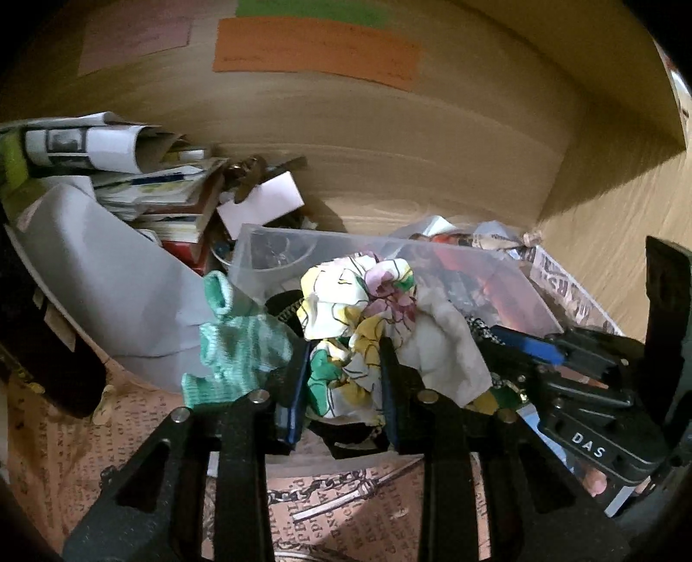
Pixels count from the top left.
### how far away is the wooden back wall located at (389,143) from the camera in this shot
Approximately 27.0 centimetres.

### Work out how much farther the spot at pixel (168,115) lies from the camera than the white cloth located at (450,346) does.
Approximately 7.6 centimetres.

